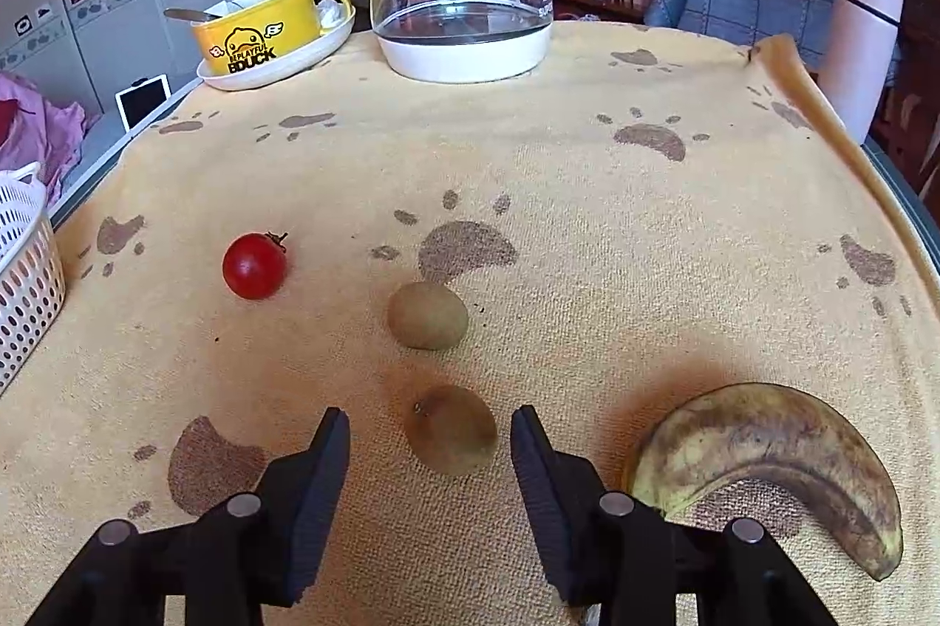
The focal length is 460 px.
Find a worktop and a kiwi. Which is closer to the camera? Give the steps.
Worktop: pixel (655, 258), depth ≈ 18.5 cm
Kiwi: pixel (450, 430), depth ≈ 12.6 cm
Comparison: 12.6 < 18.5
Answer: kiwi
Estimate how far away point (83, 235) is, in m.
0.259
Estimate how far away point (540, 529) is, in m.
0.081
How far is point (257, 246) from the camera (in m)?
0.186
